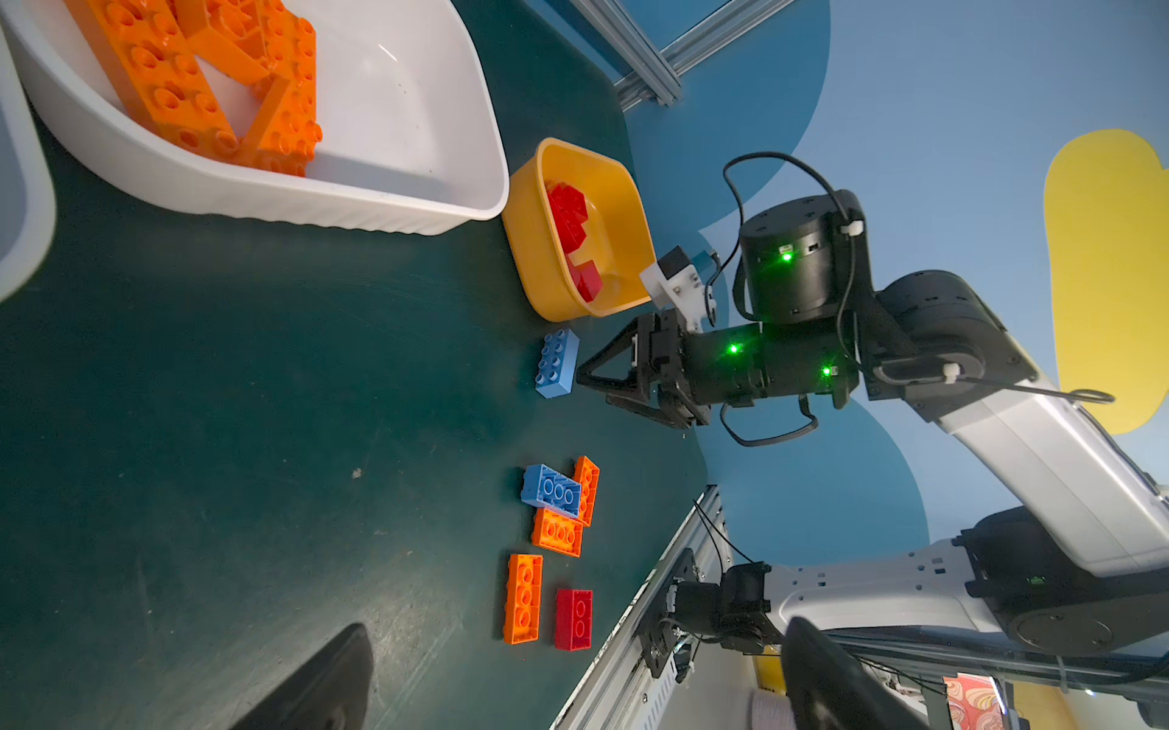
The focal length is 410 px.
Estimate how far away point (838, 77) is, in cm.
60.8
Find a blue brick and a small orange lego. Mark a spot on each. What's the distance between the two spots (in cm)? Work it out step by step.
Blue brick: pixel (562, 343), depth ≈ 41.3 cm
Small orange lego: pixel (525, 566), depth ≈ 34.8 cm
Gap across the image ≈ 18.6 cm
Depth gap = 41.3 - 34.8 = 6.5 cm
Distance = sqrt(gap across the image^2 + depth gap^2) = sqrt(18.6^2 + 6.5^2) = 19.7 cm
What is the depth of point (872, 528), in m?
0.71
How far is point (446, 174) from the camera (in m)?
0.34
